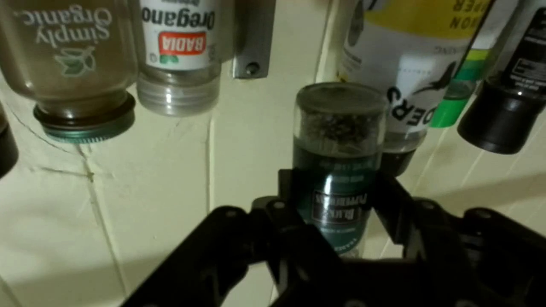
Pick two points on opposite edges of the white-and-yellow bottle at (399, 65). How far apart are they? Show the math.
Real span ~ 6.3 cm
Endpoints: (346, 38), (446, 89)
Apparent span = sqrt((446 - 346)**2 + (89 - 38)**2) = 112 px
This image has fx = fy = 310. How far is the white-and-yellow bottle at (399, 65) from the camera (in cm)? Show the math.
Distance from the camera = focal length * real span / apparent span = 310 * 6.3 / 112 = 17.4 cm
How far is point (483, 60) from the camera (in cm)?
20.8
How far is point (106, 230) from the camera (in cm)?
26.0
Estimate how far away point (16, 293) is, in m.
0.273
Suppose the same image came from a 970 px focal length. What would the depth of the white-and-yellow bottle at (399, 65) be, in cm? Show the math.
Distance from the camera = focal length * real span / apparent span = 970 * 6.3 / 112 = 54.6 cm
